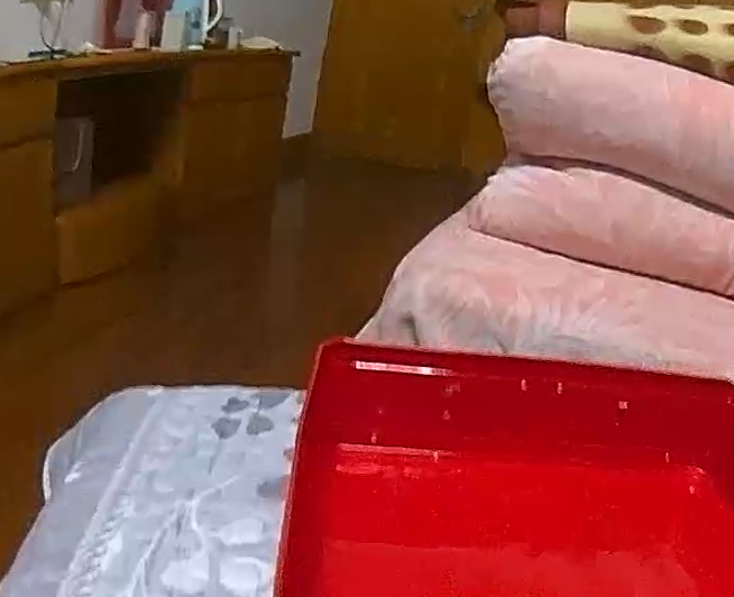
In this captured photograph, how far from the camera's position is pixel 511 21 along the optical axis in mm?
998

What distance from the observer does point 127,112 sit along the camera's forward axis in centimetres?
213.2

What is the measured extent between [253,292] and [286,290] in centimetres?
10.2

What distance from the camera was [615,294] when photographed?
0.87m

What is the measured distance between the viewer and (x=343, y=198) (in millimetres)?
3078

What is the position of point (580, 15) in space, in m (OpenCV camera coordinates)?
(0.283, -0.438, 0.944)

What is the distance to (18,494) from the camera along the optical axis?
1.06 meters

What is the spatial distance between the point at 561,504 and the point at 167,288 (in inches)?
66.90

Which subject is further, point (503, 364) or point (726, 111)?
point (726, 111)

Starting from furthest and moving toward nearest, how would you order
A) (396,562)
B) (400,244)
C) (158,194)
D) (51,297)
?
(400,244) → (158,194) → (51,297) → (396,562)

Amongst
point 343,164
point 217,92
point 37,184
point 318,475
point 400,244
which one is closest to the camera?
point 318,475

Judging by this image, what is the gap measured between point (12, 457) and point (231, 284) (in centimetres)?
91.9

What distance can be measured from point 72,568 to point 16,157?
152.4cm

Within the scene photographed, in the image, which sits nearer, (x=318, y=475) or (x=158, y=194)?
(x=318, y=475)

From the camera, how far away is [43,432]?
1.23 meters

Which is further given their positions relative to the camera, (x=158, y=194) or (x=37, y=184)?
(x=158, y=194)

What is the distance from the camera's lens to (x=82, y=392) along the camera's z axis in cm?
137.4

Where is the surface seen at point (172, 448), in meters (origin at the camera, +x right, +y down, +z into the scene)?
(-0.112, 0.077, 0.375)

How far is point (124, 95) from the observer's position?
6.842ft

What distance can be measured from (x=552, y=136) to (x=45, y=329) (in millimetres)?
1288

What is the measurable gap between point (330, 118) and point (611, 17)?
129.48 inches

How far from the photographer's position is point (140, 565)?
11.33 inches

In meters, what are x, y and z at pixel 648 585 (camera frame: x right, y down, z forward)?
(0.133, 0.137, 0.291)
